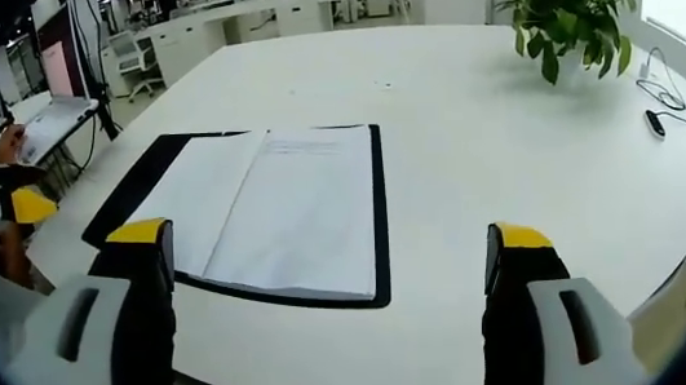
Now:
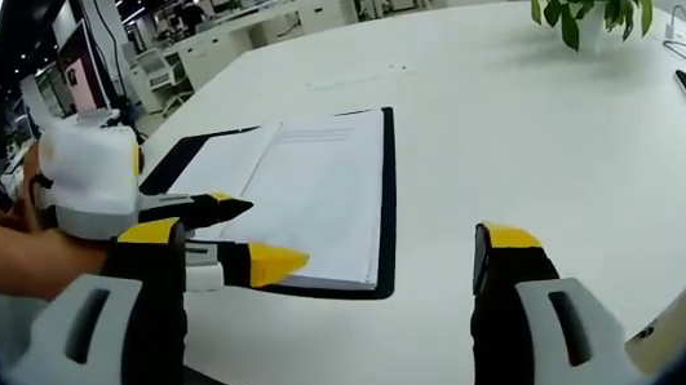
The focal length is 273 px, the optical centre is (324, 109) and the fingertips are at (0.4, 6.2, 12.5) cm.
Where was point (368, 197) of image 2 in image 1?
[361, 212]
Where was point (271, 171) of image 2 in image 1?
[261, 181]
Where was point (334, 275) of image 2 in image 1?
[331, 287]
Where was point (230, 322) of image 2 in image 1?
[226, 329]
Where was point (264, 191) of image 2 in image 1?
[254, 201]
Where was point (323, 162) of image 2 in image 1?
[314, 175]
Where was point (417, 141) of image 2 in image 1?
[404, 160]
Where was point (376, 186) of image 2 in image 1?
[367, 202]
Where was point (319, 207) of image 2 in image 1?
[313, 221]
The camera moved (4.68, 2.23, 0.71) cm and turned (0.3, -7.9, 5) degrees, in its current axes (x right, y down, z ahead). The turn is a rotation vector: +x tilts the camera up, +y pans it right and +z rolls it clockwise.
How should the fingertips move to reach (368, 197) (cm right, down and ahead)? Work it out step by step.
Same point in image 1: (361, 212)
Lens distortion: small
With the camera's turn undone = (361, 212) rotated by (-0.3, 7.9, -5) degrees = (410, 211)
Disparity in x = 410 - 368 = 42 px
Pixels from centre = 410 - 324 = 86 px
Depth = (focal length × move right - pixels from centre × move ahead) / disparity = (273 × 4.68 - 86 × 0.71) / 42 = (1277.64 - 61.06) / 42 = 1216.58 / 42 = 29.0 cm
Right of the camera ≈ 4.9 cm
Down from the camera ≈ 9.7 cm
From the fingertips = (right, down, depth) - fingertips = (4.9, 9.7, 29.0) - (0.4, 6.2, 12.5) = (4.5, 3.5, 16.5) cm
If I closed now, would that point be between the fingertips? no
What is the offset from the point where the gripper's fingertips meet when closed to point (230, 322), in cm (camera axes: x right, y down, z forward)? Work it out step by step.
Same point in image 1: (226, 329)
Lens distortion: too large to triangulate
Depth ≈ 19.2 cm
Right of the camera ≈ -9.1 cm
Down from the camera ≈ 20.5 cm
From the fingertips = (right, down, depth) - fingertips = (-9.1, 20.5, 19.2) - (0.4, 6.2, 12.5) = (-9.5, 14.3, 6.7) cm
If I closed now, would that point be between the fingertips? no
